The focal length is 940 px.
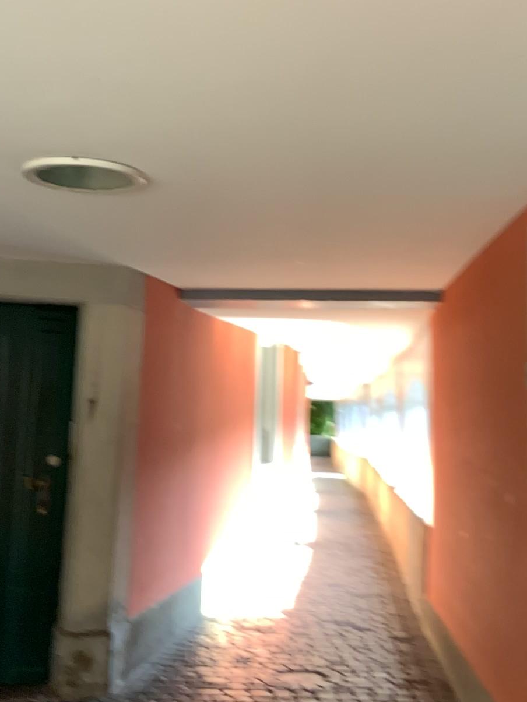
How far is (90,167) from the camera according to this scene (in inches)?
111

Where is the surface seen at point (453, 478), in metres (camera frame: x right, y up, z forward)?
(0.86, -0.57, 4.29)

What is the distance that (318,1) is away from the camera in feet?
5.49

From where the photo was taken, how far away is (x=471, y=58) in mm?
1909

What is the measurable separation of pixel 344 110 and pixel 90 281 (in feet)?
8.67

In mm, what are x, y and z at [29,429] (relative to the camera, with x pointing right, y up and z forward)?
(-1162, -390, 4666)

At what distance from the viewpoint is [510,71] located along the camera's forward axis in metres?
1.98

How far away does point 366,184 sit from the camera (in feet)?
9.69

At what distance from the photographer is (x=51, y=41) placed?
1.89m

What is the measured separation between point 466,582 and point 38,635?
2064mm

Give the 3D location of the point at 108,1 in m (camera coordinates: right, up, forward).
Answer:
(-0.29, 0.65, 1.70)

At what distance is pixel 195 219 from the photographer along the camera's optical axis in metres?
3.54

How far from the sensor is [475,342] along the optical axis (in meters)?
4.01

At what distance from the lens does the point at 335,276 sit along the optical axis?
15.4 ft

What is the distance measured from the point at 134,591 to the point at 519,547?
7.58 ft

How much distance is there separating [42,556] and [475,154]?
10.1ft
